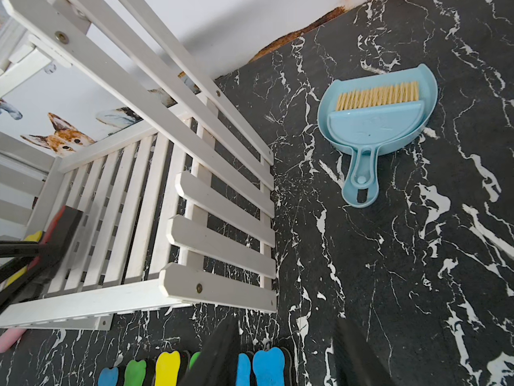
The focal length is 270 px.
**Question:** The yellow foam eraser located at (x=167, y=364): nearer than 60 centimetres to the end effector's fingertips?
**Answer:** Yes.

